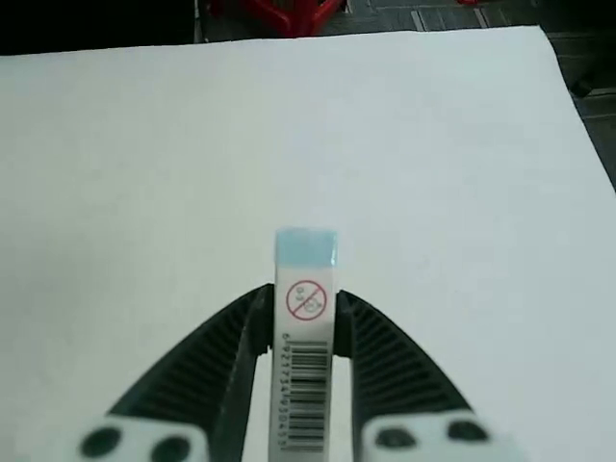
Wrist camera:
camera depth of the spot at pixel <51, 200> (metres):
0.33
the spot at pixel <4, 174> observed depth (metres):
0.32
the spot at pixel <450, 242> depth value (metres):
0.38
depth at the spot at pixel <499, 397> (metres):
0.35
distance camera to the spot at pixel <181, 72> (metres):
0.37
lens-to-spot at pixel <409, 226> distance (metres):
0.37
